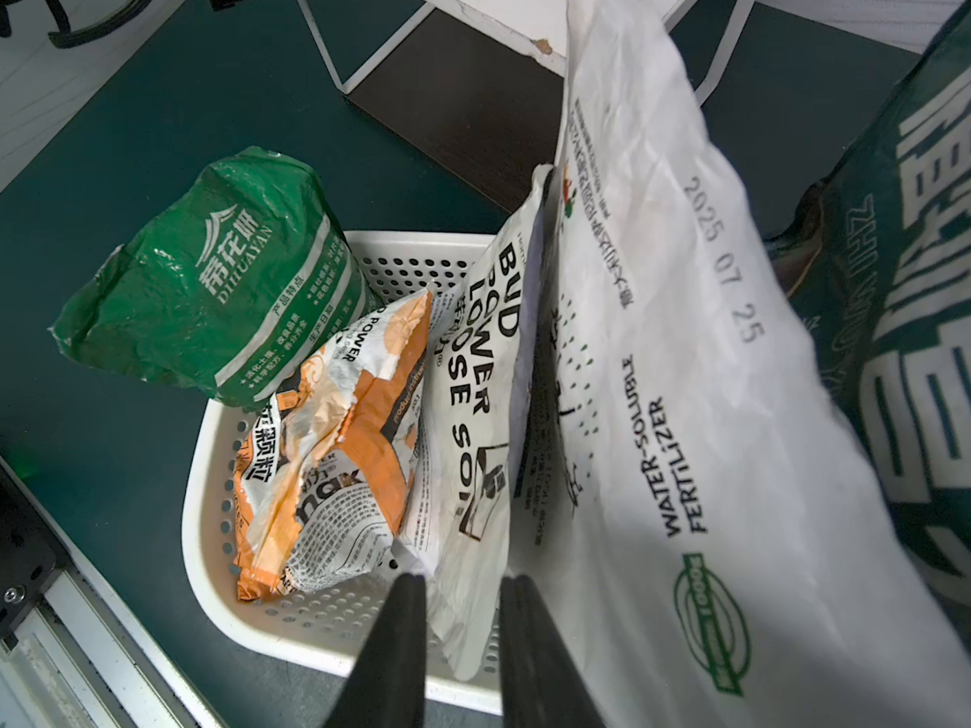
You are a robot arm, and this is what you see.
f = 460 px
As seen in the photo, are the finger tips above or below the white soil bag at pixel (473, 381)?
Below.
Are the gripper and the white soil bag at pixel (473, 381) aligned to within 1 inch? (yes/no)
Yes
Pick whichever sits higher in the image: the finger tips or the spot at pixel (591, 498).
The spot at pixel (591, 498).
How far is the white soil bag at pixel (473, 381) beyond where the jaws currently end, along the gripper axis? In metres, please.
Approx. 0.102 metres.
